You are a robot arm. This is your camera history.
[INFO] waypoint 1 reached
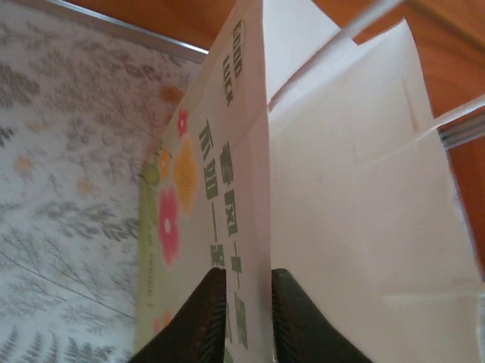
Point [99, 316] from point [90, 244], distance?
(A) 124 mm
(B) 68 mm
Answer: (B) 68 mm
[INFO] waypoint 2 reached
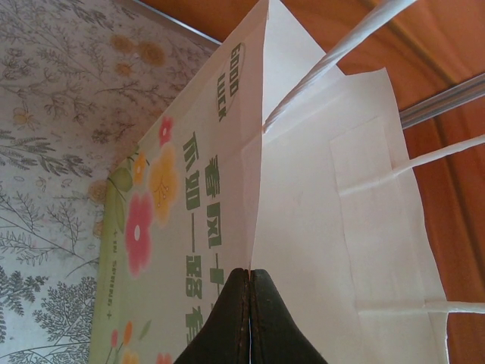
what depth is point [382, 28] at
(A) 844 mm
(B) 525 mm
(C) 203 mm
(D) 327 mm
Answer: (B) 525 mm
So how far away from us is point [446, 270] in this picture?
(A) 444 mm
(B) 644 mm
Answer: (B) 644 mm
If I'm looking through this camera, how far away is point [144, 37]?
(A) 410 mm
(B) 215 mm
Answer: (A) 410 mm
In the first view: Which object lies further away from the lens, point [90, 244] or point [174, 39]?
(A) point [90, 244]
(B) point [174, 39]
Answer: (B) point [174, 39]
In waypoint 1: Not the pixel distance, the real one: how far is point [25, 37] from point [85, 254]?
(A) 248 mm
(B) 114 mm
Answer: (A) 248 mm
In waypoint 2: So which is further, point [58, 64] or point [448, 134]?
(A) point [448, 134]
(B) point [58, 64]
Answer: (A) point [448, 134]
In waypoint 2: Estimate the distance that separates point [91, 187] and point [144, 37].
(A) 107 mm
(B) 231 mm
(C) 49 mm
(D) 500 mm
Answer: (B) 231 mm
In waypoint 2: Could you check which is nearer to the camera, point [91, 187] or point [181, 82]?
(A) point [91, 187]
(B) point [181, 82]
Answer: (A) point [91, 187]
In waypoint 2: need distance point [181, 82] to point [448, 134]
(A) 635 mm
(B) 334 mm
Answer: (A) 635 mm
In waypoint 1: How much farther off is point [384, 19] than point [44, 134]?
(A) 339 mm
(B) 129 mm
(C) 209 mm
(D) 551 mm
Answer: (B) 129 mm
